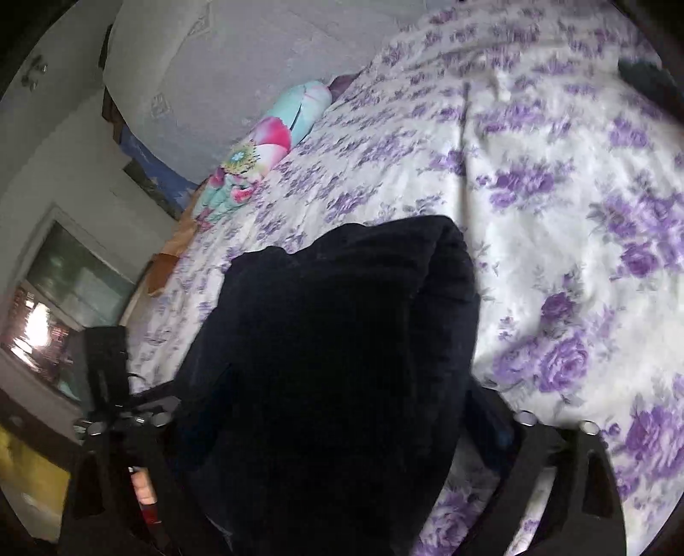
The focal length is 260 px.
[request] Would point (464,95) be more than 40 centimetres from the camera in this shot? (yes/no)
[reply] No
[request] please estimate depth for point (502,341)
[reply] 10.2 centimetres
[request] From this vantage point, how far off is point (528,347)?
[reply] 9.2 centimetres
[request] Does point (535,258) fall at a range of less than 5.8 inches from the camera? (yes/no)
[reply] Yes
